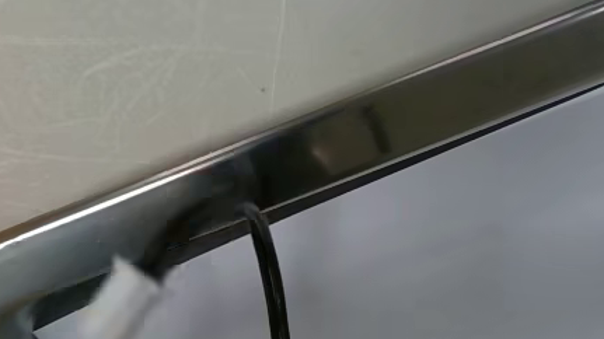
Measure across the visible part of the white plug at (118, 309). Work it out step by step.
Physical size ≈ 1.2 cm
Edge pixels: (97, 295), (141, 324)
Apparent size = sqrt((141 - 97)^2 + (324 - 295)^2) = 53 px
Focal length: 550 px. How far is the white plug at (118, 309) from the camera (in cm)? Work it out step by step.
Depth = focal length * physical size / apparent size = 550 * 1.2 / 53 = 12.5 cm
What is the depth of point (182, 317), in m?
0.124
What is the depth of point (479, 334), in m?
0.134
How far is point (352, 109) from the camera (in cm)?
8.8
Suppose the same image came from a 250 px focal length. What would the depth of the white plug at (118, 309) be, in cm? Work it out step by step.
Depth = focal length * physical size / apparent size = 250 * 1.2 / 53 = 5.7 cm
